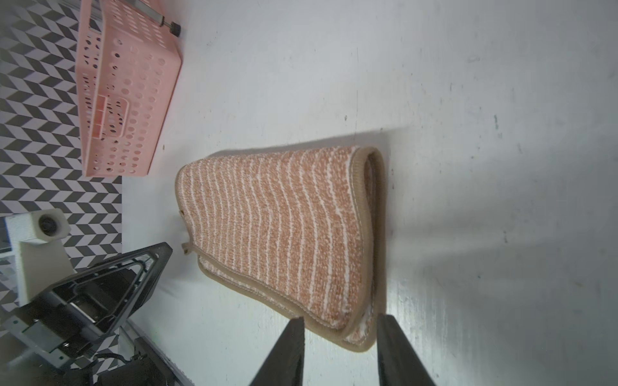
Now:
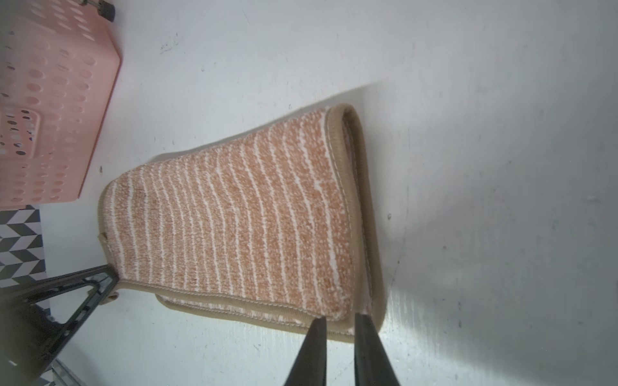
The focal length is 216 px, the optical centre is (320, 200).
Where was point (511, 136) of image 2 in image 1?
[425, 32]
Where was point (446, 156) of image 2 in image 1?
[384, 60]
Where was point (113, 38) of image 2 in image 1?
[178, 47]
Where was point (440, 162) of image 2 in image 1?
[380, 66]
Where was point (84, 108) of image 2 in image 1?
[156, 99]
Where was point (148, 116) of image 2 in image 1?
[195, 96]
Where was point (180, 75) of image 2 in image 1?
[217, 59]
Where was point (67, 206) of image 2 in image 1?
[140, 181]
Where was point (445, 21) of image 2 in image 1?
out of view
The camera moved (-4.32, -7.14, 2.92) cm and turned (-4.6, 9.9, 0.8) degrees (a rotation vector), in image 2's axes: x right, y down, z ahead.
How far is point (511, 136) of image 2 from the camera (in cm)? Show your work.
Match in image 1: (425, 32)
Lens distortion: small, but non-square pixels can throw off triangulation
Estimated depth: about 8.9 cm
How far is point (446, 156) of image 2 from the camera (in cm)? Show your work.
Match in image 1: (384, 60)
Lens distortion: small, but non-square pixels can throw off triangulation
Estimated depth: about 10.0 cm
